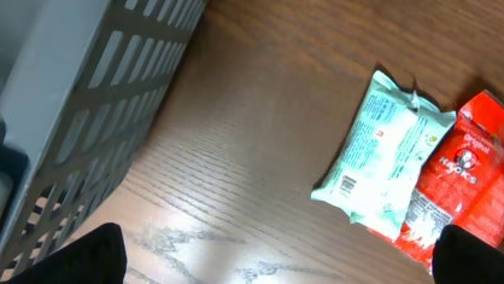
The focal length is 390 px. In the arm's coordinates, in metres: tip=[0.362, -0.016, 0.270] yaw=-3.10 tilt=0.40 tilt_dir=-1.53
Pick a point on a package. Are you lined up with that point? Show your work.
Package: pixel (400, 126)
Where the gripper would land: (275, 126)
Gap right in the image ≈ 0.110 m
Gap up in the image ≈ 0.004 m
Image right, in the arm's axes = (cos(yaw), sin(yaw)) = (cos(-3.10), sin(-3.10)) = (-0.999, -0.042)
Image up, in the arm's axes = (-sin(yaw), cos(yaw)) = (0.042, -0.999)
Move = gap right · image right + gap up · image up = 0.110 · (-0.999, -0.042) + 0.004 · (0.042, -0.999) = (-0.110, -0.009) m
New position = tip + move = (0.362, -0.016) + (-0.110, -0.009) = (0.252, -0.025) m
Distance to move = √((-0.110)² + (-0.009)²) = 0.110 m
Lined up (within 0.02 m)? 0.110 ≥ 0.02, so no
